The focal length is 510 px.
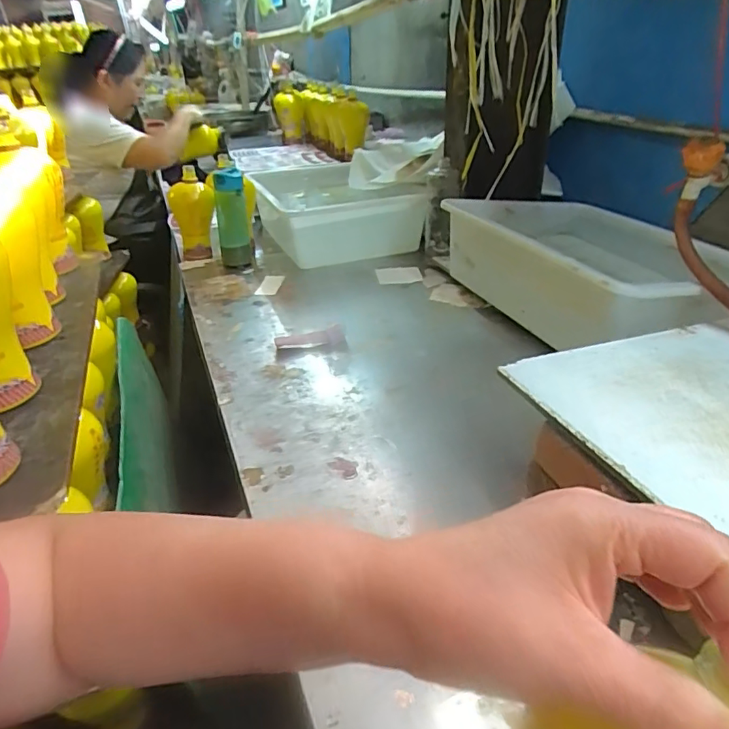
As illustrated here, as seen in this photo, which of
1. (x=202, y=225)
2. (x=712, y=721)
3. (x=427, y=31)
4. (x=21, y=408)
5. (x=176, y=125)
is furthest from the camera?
(x=427, y=31)

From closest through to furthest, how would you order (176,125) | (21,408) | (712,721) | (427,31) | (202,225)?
(712,721), (21,408), (202,225), (176,125), (427,31)

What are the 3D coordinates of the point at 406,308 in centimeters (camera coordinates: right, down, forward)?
(8.5, -11.3, 104.1)

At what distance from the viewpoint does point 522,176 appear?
110.8 centimetres

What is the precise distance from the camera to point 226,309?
1.01 m

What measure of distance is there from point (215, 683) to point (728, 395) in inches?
25.98

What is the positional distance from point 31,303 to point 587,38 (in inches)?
45.25

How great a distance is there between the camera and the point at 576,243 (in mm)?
1083

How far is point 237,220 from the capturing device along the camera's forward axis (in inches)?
47.90

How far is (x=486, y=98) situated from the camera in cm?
93.8

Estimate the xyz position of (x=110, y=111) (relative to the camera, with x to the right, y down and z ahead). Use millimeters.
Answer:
(-640, -636, 1290)

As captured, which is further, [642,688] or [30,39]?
[30,39]

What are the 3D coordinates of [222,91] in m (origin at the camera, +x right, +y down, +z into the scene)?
(-0.619, -1.188, 2.236)

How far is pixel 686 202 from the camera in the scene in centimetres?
68.0

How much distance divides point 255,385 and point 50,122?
0.73 meters

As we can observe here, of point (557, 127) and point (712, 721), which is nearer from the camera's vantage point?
point (712, 721)

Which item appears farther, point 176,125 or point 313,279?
point 176,125

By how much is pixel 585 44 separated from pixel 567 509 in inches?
48.27

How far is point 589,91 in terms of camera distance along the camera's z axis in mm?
1174

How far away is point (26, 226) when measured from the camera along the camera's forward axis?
54.8 centimetres

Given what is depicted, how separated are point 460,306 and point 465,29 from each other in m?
0.51

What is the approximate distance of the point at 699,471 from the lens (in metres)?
0.45

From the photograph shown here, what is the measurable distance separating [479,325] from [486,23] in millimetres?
518
